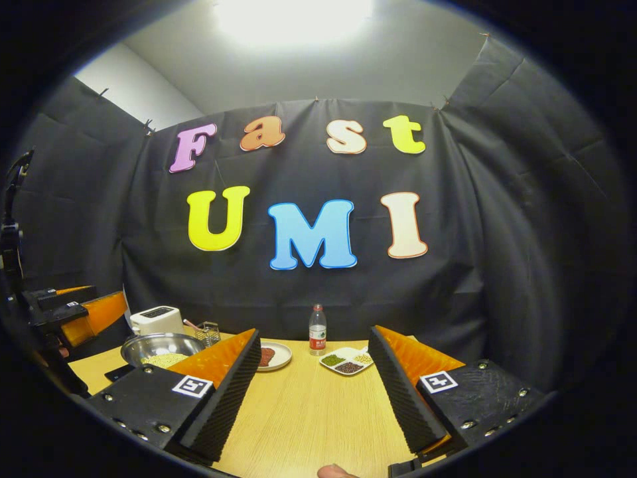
camera to the spot at (163, 264) distance pls About 85.3 centimetres.
the camera and the spot at (265, 177) more than 200 centimetres apart? (Y/N) N.
What's the distance from my viewpoint to the spot at (393, 176)? About 84.7 centimetres.
Is the spot at (415, 379) further away from the camera than the spot at (293, 306)? (Y/N) N.
Tell me which of the spot at (342, 403) and the spot at (411, 131) sits nearer to the lens. The spot at (342, 403).
